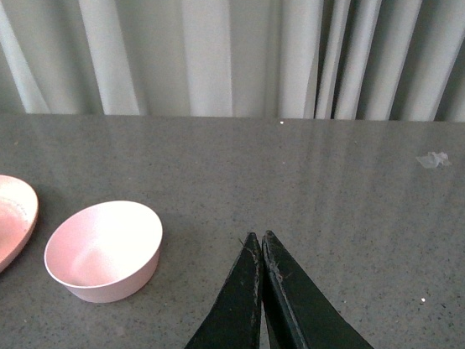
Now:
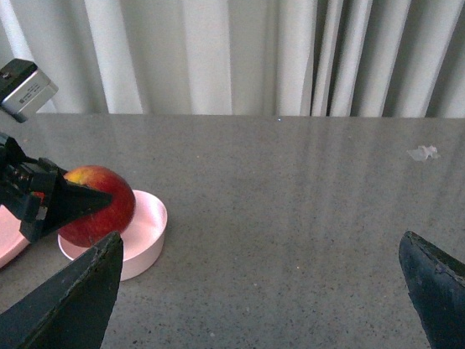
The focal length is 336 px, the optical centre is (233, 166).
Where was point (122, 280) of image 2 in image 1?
[114, 301]
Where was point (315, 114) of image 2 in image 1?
[319, 117]
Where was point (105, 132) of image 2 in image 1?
[100, 134]
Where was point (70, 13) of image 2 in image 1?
[63, 9]
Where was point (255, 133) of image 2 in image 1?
[257, 137]
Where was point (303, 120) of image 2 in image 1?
[306, 123]
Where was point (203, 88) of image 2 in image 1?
[202, 89]
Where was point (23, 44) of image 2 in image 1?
[13, 42]
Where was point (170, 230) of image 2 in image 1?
[166, 244]
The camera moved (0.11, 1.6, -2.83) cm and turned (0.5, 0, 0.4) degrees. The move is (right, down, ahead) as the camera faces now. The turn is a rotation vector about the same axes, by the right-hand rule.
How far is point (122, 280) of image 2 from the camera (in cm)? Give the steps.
In image 1: (114, 301)
Lens distortion: small
Corrected for the turn = (114, 301) rotated by (-0.5, 0, -0.4) degrees = (115, 305)
Disparity in y = 305 - 280 = 25 px
Pixels from centre = 305 - 166 = 139 px
Depth = (focal length * move down - pixels from centre * move ahead) / disparity = (336 * 1.6 - 139 * (-2.83)) / 25 = (537.6 - (-393.37)) / 25 = 930.97 / 25 = 37.2 cm
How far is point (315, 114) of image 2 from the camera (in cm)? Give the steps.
In image 1: (319, 117)
Lens distortion: small
Corrected for the turn = (319, 117) rotated by (-0.5, 0, -0.4) degrees = (319, 119)
Disparity in y = 119 - 114 = 5 px, too small to triangulate
Depth: about 73.0 cm
